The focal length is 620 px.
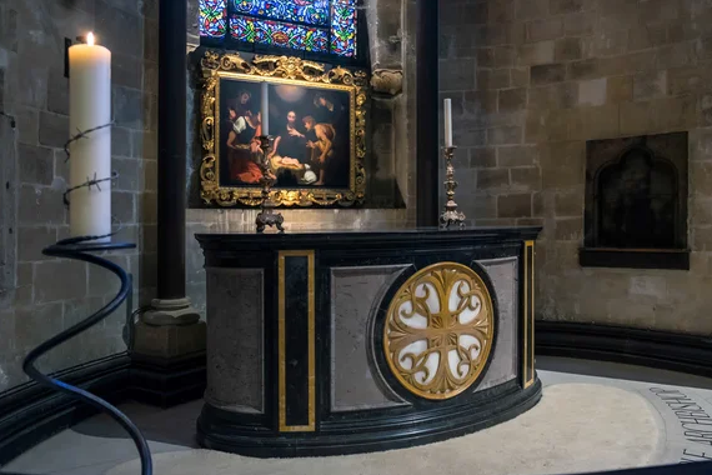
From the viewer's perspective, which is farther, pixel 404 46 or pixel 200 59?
pixel 404 46

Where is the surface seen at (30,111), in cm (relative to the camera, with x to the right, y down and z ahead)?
(-194, -75, 365)

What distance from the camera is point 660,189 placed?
219 inches

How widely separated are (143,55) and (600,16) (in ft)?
13.7

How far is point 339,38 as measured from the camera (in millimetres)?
6241

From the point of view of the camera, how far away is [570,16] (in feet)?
19.7

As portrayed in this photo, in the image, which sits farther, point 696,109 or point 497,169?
point 497,169

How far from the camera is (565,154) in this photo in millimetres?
6003

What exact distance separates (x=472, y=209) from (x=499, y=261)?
105 inches

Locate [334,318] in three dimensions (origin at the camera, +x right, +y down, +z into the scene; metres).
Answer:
(-0.11, 0.41, 3.16)

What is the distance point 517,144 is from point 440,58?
1214mm

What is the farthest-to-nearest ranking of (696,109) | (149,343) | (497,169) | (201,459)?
(497,169) > (696,109) > (149,343) > (201,459)

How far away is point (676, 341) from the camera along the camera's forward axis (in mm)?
5322

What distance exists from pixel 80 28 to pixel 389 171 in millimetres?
3197

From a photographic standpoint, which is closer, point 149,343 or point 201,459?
point 201,459

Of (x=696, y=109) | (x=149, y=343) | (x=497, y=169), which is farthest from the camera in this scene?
(x=497, y=169)

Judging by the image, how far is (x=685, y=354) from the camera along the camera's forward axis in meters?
5.20

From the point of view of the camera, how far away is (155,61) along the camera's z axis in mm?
4783

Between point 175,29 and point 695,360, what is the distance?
16.3 ft

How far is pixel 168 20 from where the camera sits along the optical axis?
468cm

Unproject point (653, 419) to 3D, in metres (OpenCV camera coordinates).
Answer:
(1.81, 1.11, 3.76)

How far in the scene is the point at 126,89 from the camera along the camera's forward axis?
4555 millimetres

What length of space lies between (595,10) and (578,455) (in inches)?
174
